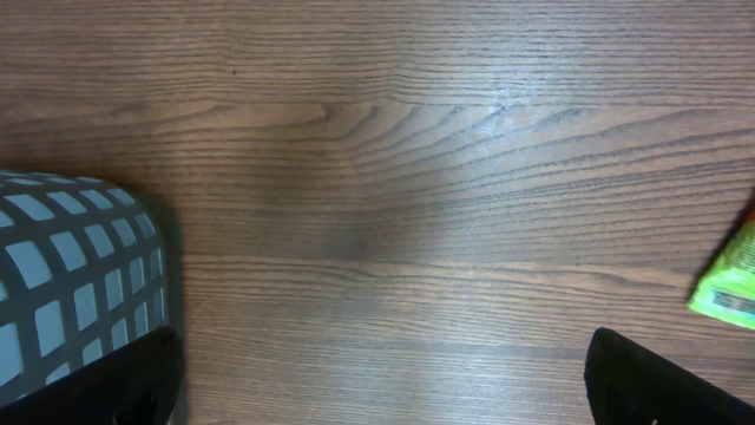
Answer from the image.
Prompt: In the approach direction, what's the distance between the fingertips and the black-and-white barcode at <727, 300>?
Response: Looks like 15.9 centimetres.

Prompt: Relative to my gripper, is the black-and-white barcode at <727, 300> on the left or the right?
Response: My answer: right.

